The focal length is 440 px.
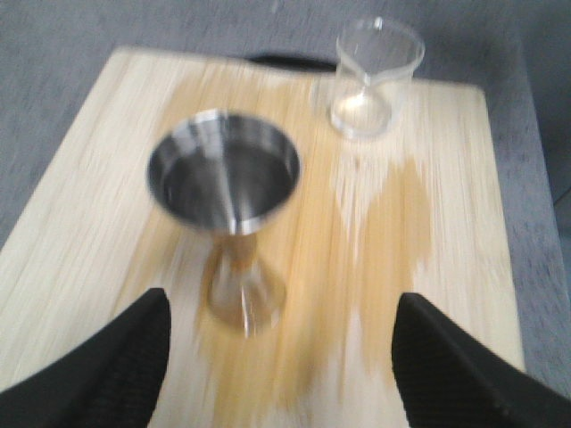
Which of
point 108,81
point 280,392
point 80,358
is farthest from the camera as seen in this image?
point 108,81

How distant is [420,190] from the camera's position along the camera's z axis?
270 millimetres

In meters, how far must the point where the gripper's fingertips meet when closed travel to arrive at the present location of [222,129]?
0.07

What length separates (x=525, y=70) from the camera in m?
0.36

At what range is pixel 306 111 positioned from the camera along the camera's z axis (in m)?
0.30

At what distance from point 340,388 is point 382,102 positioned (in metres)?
0.19

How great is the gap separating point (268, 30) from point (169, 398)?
299 millimetres

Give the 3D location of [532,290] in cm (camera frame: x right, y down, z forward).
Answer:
(14.0, 5.4, 25.3)

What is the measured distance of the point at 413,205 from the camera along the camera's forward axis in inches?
10.38

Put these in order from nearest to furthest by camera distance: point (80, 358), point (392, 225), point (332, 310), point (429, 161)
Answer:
point (80, 358) < point (332, 310) < point (392, 225) < point (429, 161)

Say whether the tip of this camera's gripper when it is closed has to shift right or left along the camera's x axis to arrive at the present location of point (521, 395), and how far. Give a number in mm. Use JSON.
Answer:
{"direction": "right", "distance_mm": 38}

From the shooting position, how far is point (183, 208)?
0.13 meters

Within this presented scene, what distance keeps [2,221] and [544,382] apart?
0.32 m

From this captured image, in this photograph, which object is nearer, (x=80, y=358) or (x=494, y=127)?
(x=80, y=358)

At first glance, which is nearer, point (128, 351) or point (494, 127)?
point (128, 351)

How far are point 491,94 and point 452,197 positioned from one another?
0.406 ft

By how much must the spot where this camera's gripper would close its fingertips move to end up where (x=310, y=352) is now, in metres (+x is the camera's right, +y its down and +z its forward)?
(0.012, 0.043, 0.097)

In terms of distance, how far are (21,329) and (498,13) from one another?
17.31 inches

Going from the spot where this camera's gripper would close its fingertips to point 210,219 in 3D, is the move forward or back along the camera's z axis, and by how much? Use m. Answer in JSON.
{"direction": "forward", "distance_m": 0.021}

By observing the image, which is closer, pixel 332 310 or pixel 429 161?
pixel 332 310

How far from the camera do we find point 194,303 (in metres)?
0.23

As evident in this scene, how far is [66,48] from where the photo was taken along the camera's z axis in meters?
0.36

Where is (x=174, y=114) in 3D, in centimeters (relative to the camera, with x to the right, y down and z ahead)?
(-7.5, -5.5, 29.8)

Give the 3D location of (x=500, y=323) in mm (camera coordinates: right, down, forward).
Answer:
(109, 65, 226)

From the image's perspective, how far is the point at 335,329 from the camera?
220 mm

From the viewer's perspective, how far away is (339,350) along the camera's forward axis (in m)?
0.21

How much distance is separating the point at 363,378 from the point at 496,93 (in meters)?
0.25
